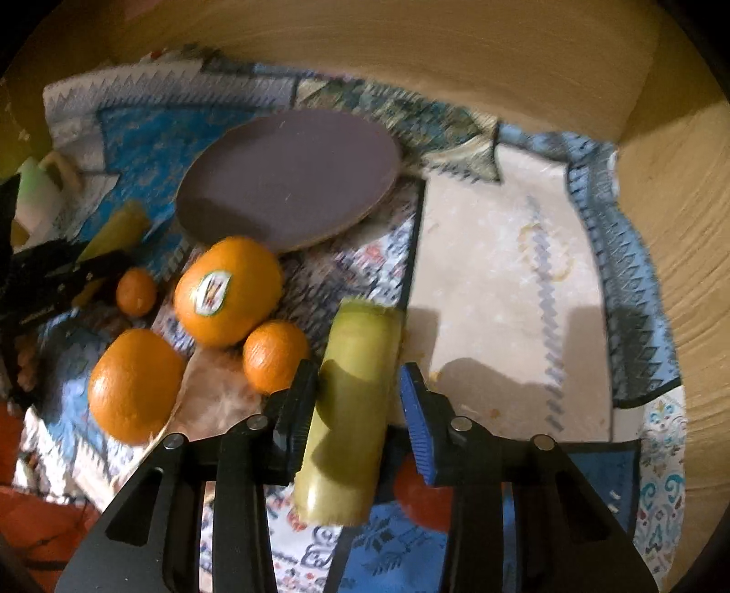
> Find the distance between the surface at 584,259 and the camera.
Around 0.182 meters.
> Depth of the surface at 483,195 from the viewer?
Around 0.213 meters.
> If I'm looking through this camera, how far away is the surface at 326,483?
Around 0.090 meters.
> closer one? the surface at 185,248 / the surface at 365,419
The surface at 365,419.
